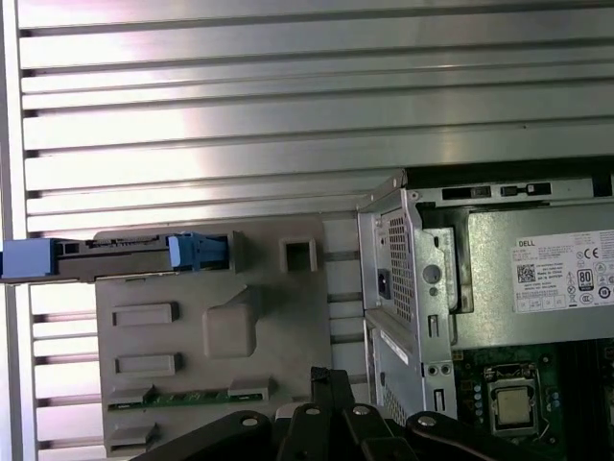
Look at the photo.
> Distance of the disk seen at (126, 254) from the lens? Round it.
0.21 metres
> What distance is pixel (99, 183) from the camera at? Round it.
0.36 metres
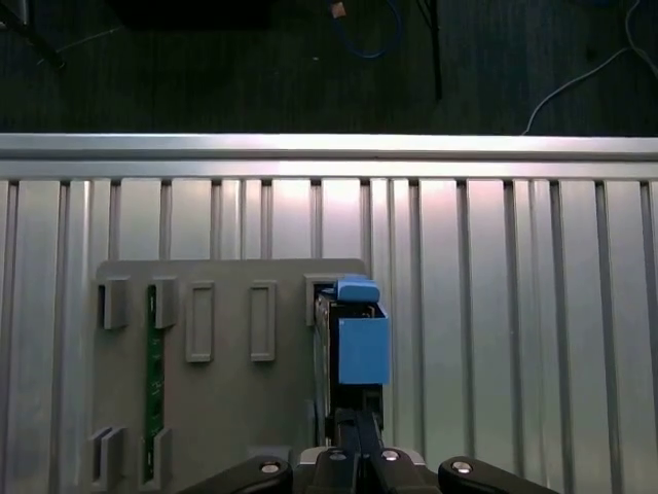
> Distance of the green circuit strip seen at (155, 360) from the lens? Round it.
0.29 metres
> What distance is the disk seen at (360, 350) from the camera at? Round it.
0.16 metres
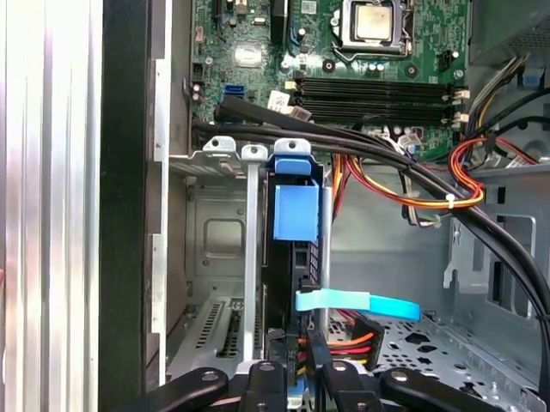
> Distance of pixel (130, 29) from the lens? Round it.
0.14 metres
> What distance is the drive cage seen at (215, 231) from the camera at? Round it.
0.31 metres
